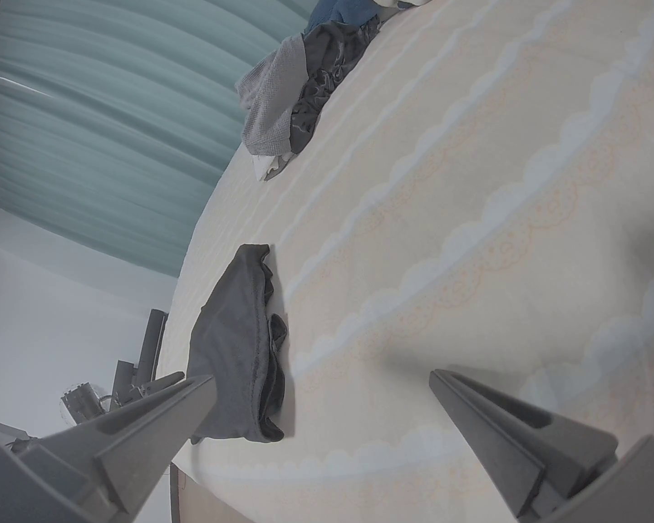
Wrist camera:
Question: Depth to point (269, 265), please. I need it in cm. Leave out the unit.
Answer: 27.9

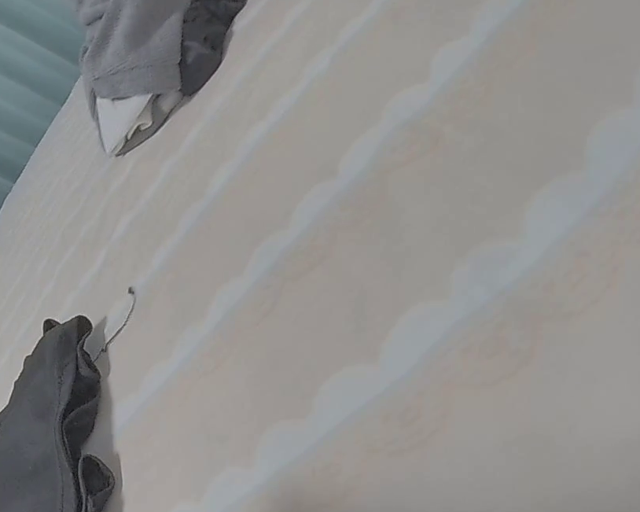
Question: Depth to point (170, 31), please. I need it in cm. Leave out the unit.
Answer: 30.1

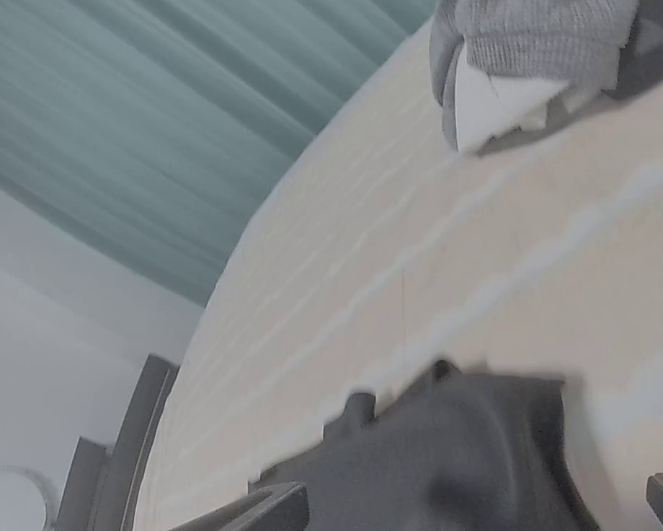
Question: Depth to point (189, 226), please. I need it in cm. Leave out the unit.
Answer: 219.6

